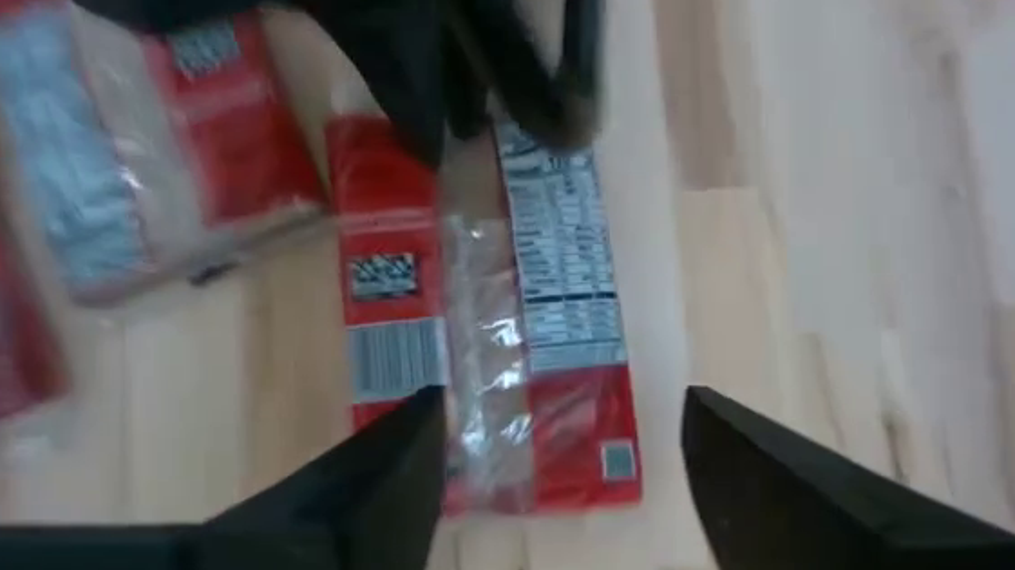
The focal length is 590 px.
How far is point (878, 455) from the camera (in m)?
0.208
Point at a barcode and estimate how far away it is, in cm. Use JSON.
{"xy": [402, 371], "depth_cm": 18.7}
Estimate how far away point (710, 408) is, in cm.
9.3
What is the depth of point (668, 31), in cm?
22.8
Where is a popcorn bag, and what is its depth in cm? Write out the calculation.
Location: (165, 161)
Opposite edges: (14, 152), (275, 71)
Apparent span = sqrt((275 - 14)^2 + (152 - 71)^2) = 273 px
Actual span ≈ 9.9 cm
Distance from the camera = focal length * actual span / apparent span = 590 * 9.9 / 273 = 21.4 cm
